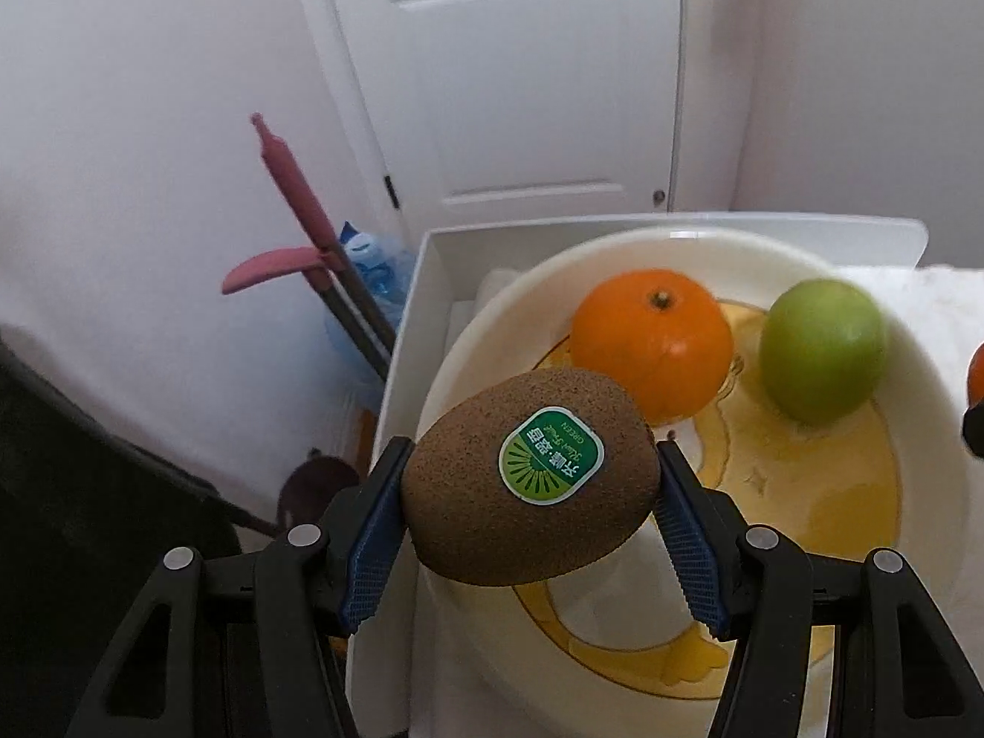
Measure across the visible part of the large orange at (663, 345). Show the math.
Actual span: about 5.4 cm
Opposite edges: (593, 290), (719, 389)
Span in pixels = sqrt((719 - 593)^2 + (389 - 290)^2) = 160 px
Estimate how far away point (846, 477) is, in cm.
13.8
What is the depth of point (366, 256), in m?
0.68
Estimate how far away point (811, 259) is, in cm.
17.0
